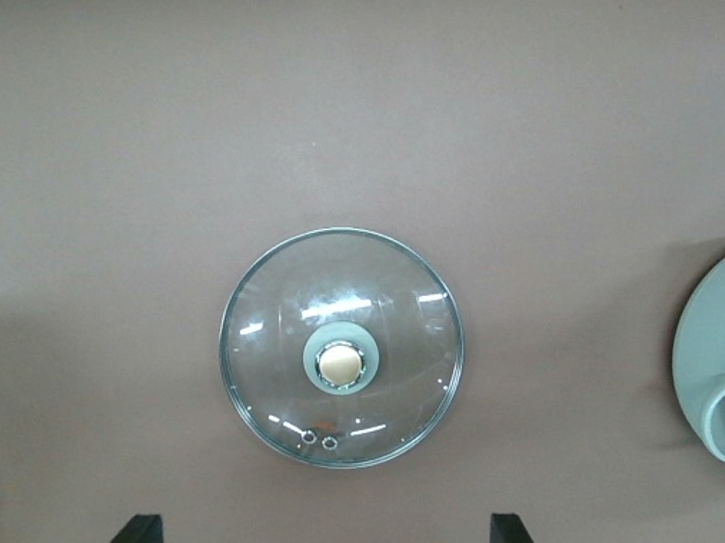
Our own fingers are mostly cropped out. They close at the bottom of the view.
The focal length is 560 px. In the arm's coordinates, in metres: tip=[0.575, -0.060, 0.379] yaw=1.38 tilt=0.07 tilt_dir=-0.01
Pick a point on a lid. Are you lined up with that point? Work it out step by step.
Lid: at (341, 336)
Spot straight below the gripper: (348, 323)
Error right in the picture ≈ -0.007 m
Error up in the picture ≈ -0.012 m
Picture right, in the arm's axes = (cos(yaw), sin(yaw)) = (cos(1.38), sin(1.38)) = (0.190, 0.982)
Picture up, in the arm's axes = (-sin(yaw), cos(yaw)) = (-0.982, 0.190)
Move = error right * picture right + error up * picture up = -0.007 * (0.190, 0.982) + (-0.012) * (-0.982, 0.190) = (0.010, -0.009) m
Target = tip + move = (0.575, -0.060) + (0.010, -0.009) = (0.585, -0.069) m
Length of the move = sqrt(0.010^2 + (-0.009)^2) = 0.013 m
Lined up (within 0.02 m)? 0.013 < 0.02, so yes
